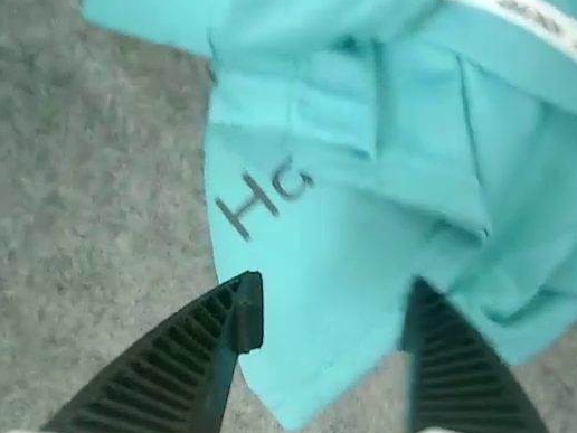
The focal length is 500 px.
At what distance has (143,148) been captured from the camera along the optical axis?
7.43 inches

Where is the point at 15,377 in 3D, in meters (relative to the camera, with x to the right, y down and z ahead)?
(-0.112, 0.066, 0.210)

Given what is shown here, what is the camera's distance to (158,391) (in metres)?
0.090

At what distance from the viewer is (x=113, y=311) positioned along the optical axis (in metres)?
0.205

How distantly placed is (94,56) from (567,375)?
0.231 m

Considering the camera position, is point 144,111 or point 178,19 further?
point 144,111

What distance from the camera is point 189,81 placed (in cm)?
18.3

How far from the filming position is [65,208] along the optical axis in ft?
0.635

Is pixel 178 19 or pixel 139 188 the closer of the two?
pixel 178 19

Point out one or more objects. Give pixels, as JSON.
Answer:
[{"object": "dark lettering", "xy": [261, 195]}, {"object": "white neck tape", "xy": [548, 25]}]

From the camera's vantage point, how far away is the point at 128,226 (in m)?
0.196

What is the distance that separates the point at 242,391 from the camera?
8.48 inches

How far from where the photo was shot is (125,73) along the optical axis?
18.2 centimetres

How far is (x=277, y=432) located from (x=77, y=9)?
18.5 centimetres

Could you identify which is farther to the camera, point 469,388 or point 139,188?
point 139,188

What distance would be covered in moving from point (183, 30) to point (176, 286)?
0.328 feet

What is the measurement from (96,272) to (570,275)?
0.183 metres

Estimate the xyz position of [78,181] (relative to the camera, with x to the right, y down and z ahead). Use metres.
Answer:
(-0.079, -0.013, 0.191)
